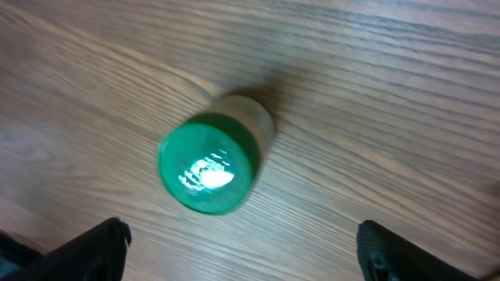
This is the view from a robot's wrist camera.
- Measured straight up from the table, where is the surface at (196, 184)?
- The surface at (196, 184) is 3.5 inches above the table.
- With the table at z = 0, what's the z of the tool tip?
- To bring its tips level with the table, the hand must descend 5.5 inches.
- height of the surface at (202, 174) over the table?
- Measured up from the table, the surface at (202, 174) is at 3.5 inches.
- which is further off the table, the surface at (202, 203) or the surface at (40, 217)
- Of the surface at (202, 203) and the surface at (40, 217), the surface at (202, 203) is higher.
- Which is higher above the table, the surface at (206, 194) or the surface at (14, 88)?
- The one that's higher is the surface at (206, 194).
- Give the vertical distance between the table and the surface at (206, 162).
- Relative to the table, the height of the surface at (206, 162) is 3.5 inches.
